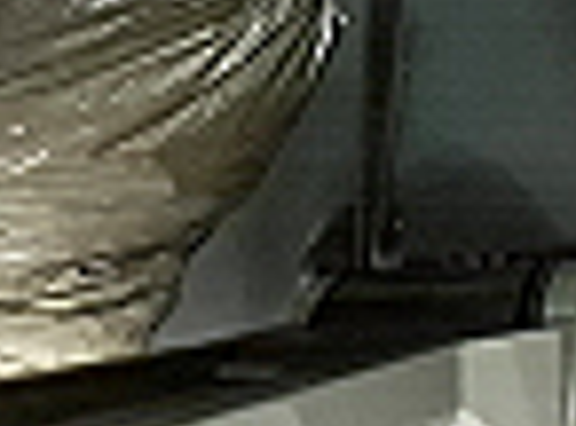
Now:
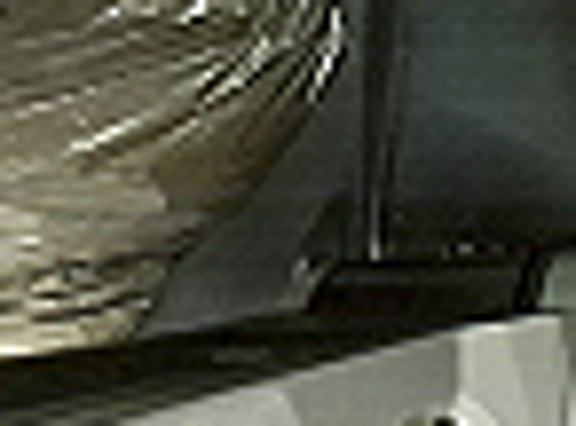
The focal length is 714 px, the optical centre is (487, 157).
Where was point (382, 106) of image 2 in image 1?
[382, 115]
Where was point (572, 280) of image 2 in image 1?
[572, 293]
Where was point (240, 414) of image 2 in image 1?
out of view
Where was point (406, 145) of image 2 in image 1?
[406, 155]
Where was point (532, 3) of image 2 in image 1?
[532, 12]
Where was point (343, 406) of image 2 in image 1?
[346, 425]
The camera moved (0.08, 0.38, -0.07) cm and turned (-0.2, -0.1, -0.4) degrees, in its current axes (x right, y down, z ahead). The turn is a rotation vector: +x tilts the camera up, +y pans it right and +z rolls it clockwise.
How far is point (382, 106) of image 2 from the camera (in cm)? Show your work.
Same point in image 1: (382, 115)
Lens distortion: small
Without the rotation = (382, 115) rotated by (0.2, 0.1, 0.4) degrees = (384, 112)
Disparity in y = 112 - 106 = 6 px, too small to triangulate
Estimated depth ~ 52.0 cm
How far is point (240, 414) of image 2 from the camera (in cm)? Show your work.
Same point in image 1: out of view, so can't triangulate
Estimated depth ~ 16.1 cm
